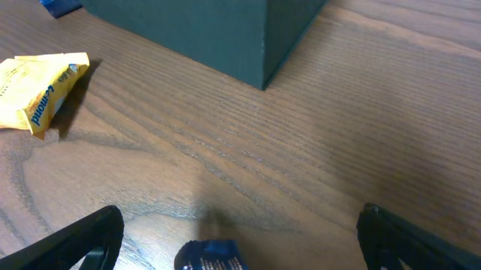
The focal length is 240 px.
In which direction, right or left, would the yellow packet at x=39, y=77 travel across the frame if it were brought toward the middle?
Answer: right
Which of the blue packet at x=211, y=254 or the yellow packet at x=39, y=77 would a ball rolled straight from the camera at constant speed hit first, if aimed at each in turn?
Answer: the blue packet
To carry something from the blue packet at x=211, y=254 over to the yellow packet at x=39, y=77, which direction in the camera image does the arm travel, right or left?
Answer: left
